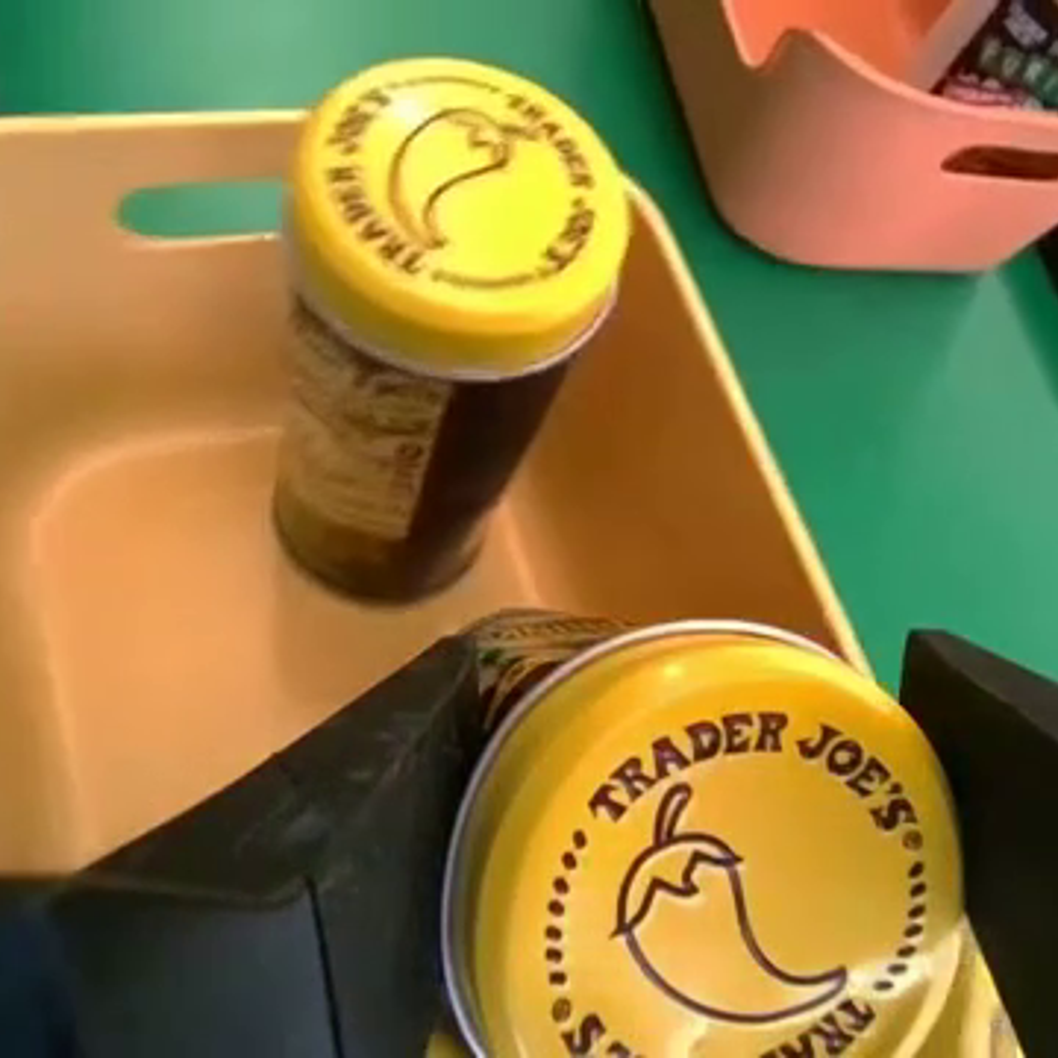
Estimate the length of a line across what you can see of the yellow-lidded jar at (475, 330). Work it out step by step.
True span ≈ 4.4 cm
Edges: (291, 325), (588, 334)
Span in pixels = √((588 - 291)² + (334 - 325)²) = 297 px
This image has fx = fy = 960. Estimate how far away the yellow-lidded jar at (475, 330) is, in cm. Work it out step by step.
Distance = focal length · true span / span in pixels = 960 · 4.4 / 297 = 14.2 cm
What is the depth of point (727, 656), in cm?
9.0
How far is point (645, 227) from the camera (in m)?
0.188
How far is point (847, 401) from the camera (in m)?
0.296
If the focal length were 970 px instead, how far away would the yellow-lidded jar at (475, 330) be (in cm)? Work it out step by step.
Distance = focal length · true span / span in pixels = 970 · 4.4 / 297 = 14.4 cm
